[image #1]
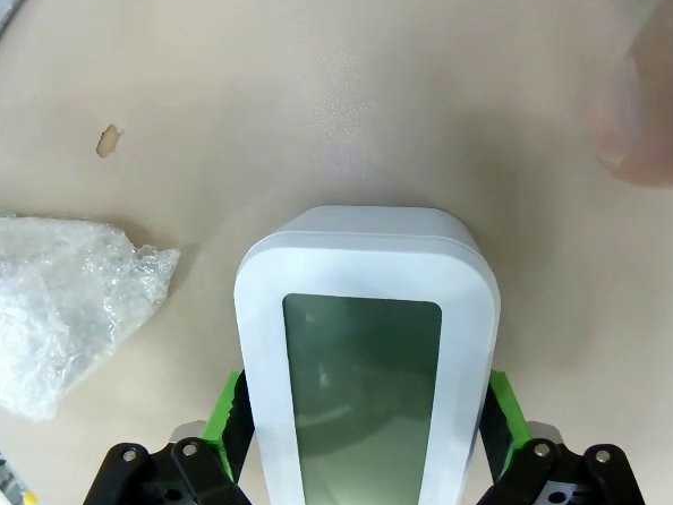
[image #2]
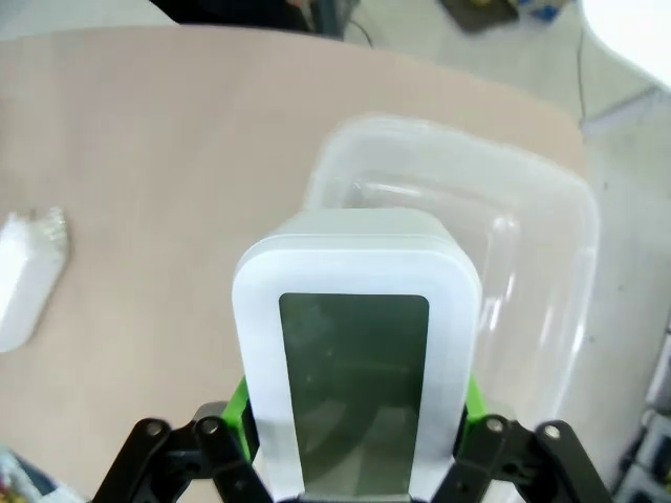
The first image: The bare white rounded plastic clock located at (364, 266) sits 9 cm from the camera.
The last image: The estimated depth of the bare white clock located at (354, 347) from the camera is 9 cm.
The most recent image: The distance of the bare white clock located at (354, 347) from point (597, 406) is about 158 cm.
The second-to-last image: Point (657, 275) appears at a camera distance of 12 cm.
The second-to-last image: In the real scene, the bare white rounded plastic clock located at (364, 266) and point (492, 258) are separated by 7 cm, point to point.
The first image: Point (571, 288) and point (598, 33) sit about 9 cm from each other.
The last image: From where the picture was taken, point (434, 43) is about 121 cm away.
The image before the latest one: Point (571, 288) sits 13 cm from the camera.
